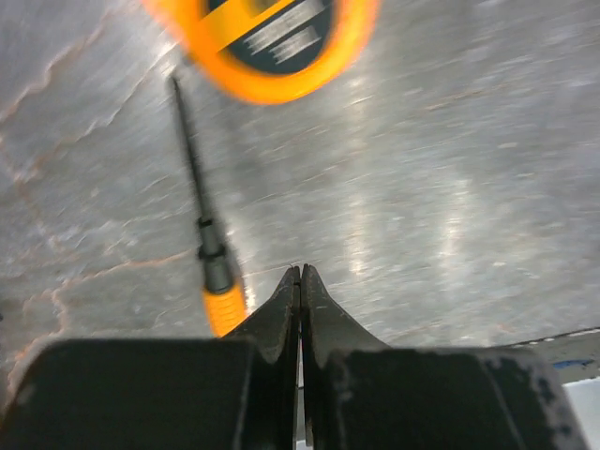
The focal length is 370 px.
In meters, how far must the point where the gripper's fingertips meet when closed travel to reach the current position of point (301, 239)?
0.051

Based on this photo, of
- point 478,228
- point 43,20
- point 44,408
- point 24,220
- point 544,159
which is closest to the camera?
point 44,408

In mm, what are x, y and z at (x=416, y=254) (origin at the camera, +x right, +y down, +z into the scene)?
(67, 17, 223)

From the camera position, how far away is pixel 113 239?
7.01 inches

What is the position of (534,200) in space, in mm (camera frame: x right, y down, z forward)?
(131, -15, 208)

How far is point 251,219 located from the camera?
18.4 cm

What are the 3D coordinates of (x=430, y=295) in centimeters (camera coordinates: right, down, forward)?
(8.8, 4.9, 25.7)

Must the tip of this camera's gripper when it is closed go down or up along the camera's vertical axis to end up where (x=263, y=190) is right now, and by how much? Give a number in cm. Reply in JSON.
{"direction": "up", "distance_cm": 3.6}

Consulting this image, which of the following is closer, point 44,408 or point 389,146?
point 44,408

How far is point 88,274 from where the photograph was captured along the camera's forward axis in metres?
0.191

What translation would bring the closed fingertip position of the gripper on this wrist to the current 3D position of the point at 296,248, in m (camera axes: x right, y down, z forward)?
(-0.003, -0.007, 0.054)

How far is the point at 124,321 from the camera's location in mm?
221

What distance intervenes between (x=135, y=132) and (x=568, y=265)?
0.945 ft

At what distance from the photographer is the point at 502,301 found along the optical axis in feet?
0.913

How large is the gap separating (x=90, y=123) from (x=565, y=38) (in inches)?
7.51

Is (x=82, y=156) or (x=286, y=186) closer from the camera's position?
(x=82, y=156)

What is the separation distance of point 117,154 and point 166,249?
5.7 centimetres

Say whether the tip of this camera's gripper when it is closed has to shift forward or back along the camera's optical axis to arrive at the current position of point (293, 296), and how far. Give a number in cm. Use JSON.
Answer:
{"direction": "back", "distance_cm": 4.2}

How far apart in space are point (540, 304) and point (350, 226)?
19.9cm

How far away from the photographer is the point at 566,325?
326 millimetres

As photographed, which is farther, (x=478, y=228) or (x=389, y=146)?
(x=478, y=228)

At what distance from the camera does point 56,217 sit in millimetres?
164

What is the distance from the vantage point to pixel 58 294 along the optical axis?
197 mm

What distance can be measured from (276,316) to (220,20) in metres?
0.084

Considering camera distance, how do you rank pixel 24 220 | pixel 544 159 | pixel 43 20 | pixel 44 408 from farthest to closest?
pixel 544 159
pixel 24 220
pixel 43 20
pixel 44 408

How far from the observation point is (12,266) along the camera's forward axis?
179 mm

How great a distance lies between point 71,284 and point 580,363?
471 mm
